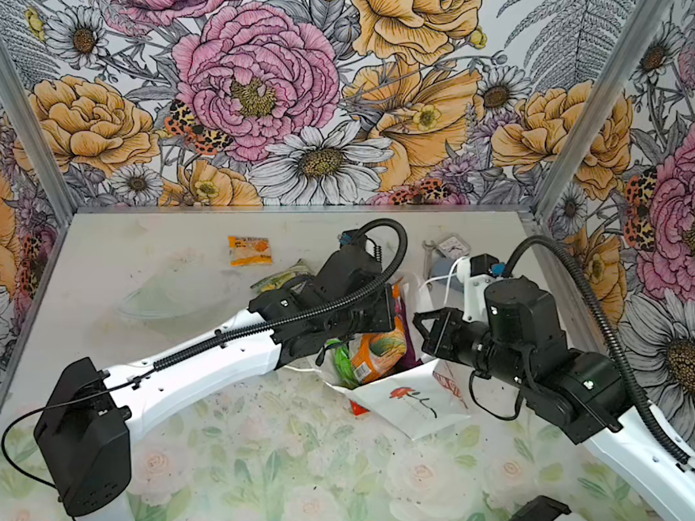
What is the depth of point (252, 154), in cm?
114.5
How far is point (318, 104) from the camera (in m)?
1.050
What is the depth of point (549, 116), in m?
1.083
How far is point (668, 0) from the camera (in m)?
0.864
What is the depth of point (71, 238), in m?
1.163
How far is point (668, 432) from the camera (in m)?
0.462
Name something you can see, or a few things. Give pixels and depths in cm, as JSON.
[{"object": "small orange cracker packet", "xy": [244, 250], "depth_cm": 112.2}]
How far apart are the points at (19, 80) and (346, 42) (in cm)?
64.8
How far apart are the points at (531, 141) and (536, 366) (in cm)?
77.6
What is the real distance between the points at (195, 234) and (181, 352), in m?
0.702
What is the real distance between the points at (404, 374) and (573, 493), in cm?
41.7
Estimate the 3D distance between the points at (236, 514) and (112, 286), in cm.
53.0
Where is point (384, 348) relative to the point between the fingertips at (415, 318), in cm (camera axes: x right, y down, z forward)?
-4.9, 4.1, -1.8
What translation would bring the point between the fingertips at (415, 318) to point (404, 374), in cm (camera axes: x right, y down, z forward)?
-3.1, 6.8, -6.6
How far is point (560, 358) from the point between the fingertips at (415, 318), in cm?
22.5
